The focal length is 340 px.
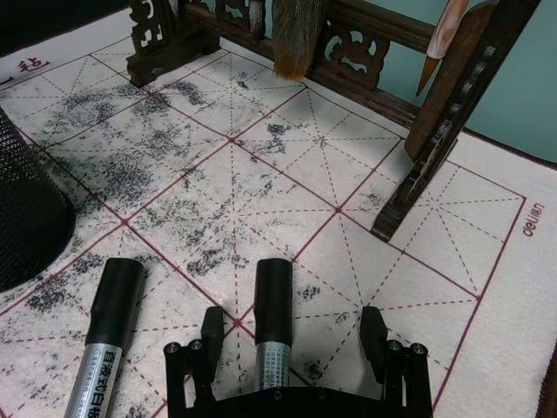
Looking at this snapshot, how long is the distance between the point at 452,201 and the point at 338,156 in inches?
3.44

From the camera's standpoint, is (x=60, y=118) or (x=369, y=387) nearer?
(x=369, y=387)

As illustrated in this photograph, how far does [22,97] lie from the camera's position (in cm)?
29.3

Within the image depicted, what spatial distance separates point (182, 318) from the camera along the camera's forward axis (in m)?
0.184

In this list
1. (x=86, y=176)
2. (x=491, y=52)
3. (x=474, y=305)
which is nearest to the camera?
(x=491, y=52)

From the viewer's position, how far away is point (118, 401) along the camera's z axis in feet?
0.523

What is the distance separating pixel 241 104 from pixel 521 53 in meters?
0.215

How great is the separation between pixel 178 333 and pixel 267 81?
0.236 meters

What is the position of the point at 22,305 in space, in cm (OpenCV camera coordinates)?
(-13.8, 5.2, 18.4)

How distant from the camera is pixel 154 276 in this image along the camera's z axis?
0.198 meters

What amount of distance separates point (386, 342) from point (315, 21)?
16.9cm

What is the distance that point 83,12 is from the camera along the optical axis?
0.389 m

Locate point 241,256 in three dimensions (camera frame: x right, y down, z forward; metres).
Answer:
(-0.021, 0.029, 0.208)

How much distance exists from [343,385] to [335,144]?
173mm

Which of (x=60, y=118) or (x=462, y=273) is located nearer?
(x=462, y=273)

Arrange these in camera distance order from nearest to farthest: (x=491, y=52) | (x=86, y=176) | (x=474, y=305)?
(x=491, y=52), (x=474, y=305), (x=86, y=176)

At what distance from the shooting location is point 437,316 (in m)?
0.190

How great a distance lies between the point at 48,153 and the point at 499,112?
0.356 metres

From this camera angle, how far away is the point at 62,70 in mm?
319

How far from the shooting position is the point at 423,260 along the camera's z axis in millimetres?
211

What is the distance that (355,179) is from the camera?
0.820ft

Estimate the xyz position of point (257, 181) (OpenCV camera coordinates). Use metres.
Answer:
(-0.014, -0.020, 0.244)
